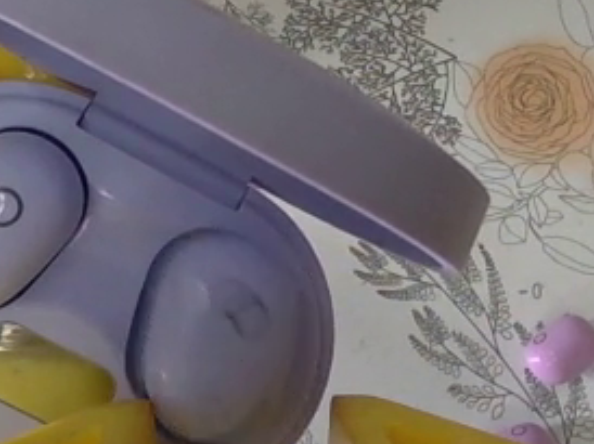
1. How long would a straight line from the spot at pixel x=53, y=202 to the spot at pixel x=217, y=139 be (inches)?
1.2 inches
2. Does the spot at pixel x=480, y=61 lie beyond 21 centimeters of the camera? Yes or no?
Yes
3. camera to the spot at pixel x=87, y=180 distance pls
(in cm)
9.3 centimeters
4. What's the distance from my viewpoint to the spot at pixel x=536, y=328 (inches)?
10.3 inches
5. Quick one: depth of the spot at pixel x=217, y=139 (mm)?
68 millimeters
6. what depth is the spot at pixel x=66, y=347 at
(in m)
0.094 meters
